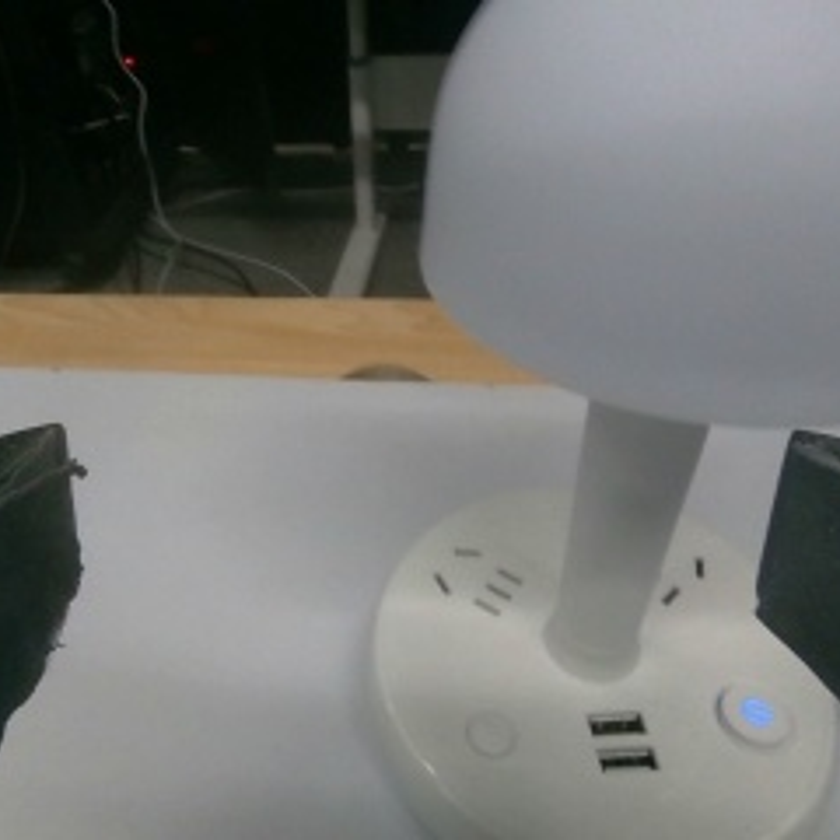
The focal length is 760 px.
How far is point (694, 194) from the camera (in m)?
0.09
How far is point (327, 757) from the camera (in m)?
0.21
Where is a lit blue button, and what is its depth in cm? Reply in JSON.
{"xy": [750, 712], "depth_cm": 18.4}
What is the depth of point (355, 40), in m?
1.63
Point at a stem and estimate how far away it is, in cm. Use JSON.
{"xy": [624, 526], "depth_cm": 16.0}
